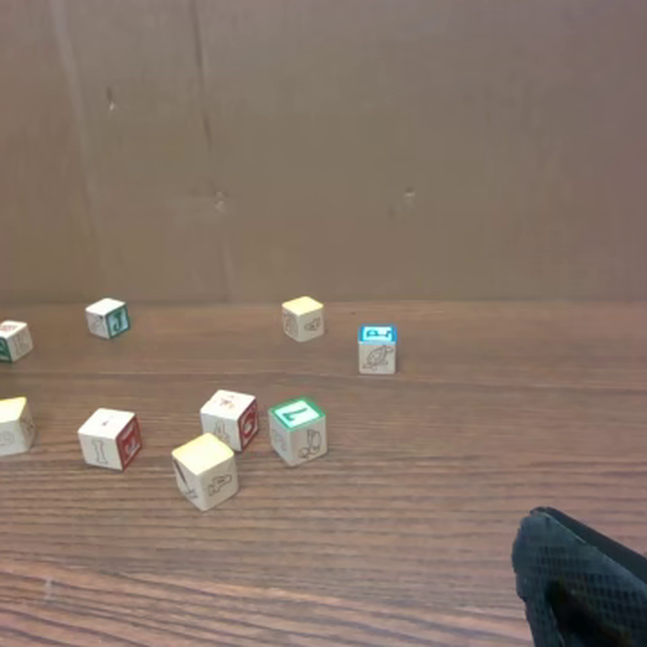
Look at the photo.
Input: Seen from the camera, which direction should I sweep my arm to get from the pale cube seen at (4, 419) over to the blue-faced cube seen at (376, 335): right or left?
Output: right
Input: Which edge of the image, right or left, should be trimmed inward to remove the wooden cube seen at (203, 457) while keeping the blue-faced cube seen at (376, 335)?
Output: left
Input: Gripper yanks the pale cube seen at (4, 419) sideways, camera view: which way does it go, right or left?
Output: right
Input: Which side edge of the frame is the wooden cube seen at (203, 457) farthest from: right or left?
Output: right
